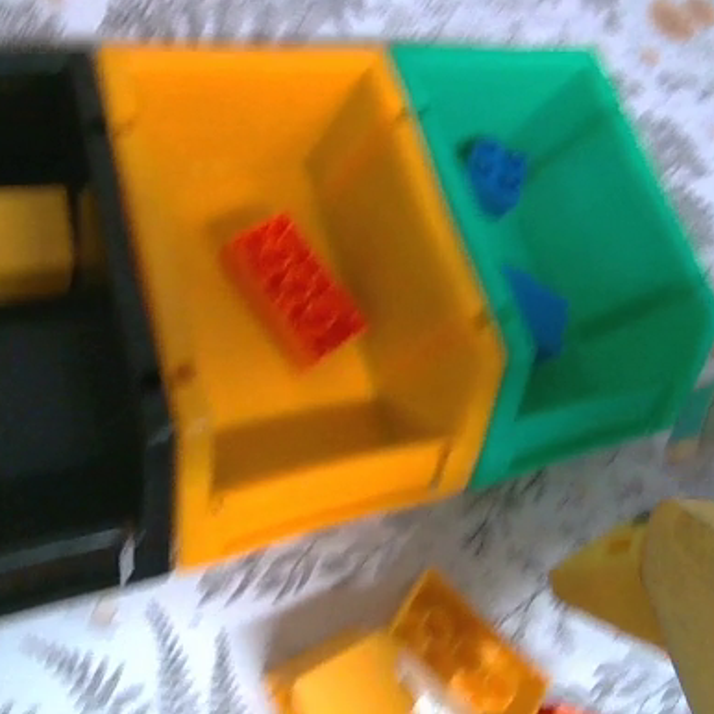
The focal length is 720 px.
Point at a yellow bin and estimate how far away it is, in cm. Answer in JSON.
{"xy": [283, 478], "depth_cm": 24.8}
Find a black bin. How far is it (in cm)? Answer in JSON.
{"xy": [24, 404], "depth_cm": 27.2}
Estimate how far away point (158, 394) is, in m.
0.21
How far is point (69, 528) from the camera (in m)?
0.26
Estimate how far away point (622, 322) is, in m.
0.34
